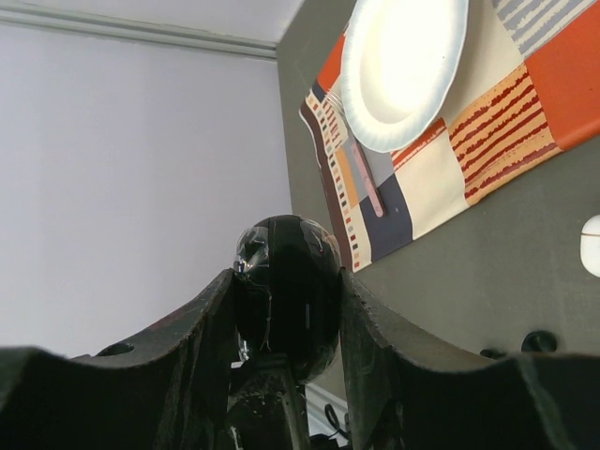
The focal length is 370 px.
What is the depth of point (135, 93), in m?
0.72
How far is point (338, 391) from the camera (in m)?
0.61
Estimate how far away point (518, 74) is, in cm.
29.9
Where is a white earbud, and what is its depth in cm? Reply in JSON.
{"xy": [591, 233], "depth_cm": 24.2}
